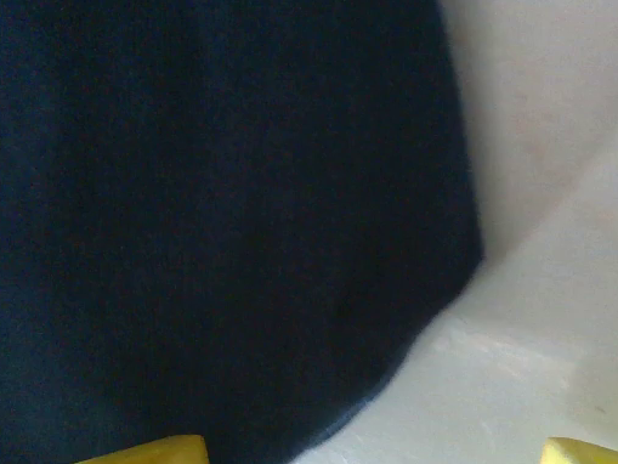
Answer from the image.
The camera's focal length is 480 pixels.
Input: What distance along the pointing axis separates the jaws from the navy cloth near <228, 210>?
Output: 0.047m.
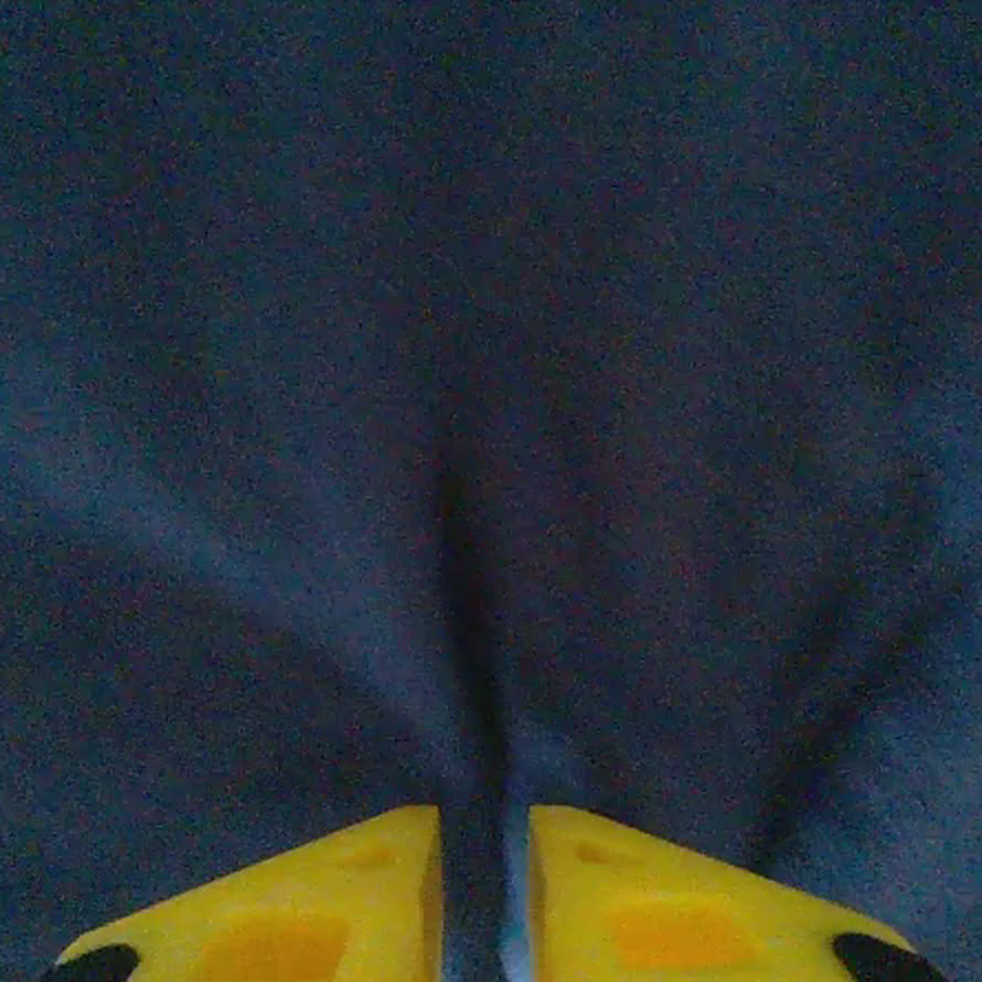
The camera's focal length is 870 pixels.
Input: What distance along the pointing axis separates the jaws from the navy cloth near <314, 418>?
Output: 0.017m.
